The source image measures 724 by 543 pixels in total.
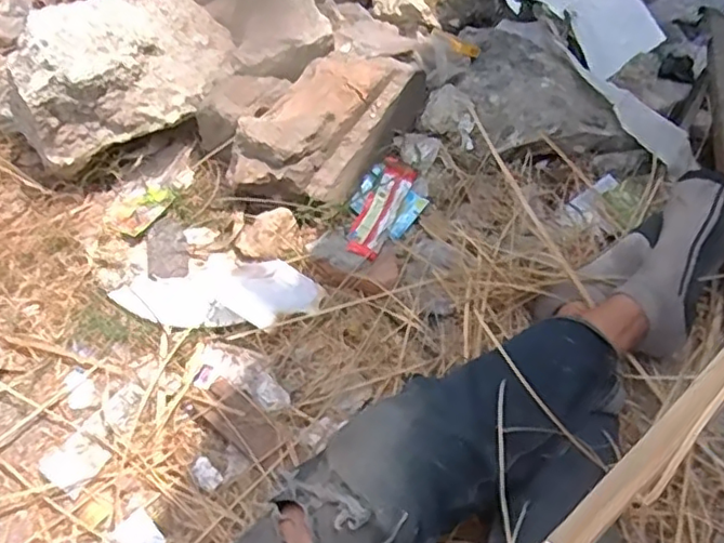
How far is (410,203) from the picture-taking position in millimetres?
1055

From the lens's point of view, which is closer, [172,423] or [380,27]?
[172,423]

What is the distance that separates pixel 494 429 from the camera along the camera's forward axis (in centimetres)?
62.0

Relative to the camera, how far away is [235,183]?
0.986 m

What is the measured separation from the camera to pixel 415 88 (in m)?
1.076

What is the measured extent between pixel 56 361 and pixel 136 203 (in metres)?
0.289

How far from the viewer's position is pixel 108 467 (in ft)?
2.709

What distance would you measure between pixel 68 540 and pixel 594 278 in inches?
28.75

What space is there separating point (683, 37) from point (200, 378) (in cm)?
115.0

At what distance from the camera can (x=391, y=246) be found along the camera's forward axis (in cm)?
100.2

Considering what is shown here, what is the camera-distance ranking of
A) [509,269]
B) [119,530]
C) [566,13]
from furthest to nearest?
[566,13]
[509,269]
[119,530]

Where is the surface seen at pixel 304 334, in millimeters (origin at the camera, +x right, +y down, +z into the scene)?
(-80, 89, 927)

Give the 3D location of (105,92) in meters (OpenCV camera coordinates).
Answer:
(-0.374, -0.261, 0.966)

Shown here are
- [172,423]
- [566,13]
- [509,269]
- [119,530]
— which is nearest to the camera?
[119,530]

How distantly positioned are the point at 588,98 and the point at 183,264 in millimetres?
740

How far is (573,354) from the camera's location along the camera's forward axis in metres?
0.744

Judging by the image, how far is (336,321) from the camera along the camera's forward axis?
940 millimetres

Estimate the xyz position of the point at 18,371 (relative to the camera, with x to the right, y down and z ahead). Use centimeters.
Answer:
(-46.6, 13.6, 90.0)

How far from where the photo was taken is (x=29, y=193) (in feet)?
3.437

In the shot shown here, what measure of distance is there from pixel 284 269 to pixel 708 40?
0.995m

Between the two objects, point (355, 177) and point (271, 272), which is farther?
point (355, 177)

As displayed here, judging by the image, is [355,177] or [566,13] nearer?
[355,177]

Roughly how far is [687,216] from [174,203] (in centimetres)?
74.6
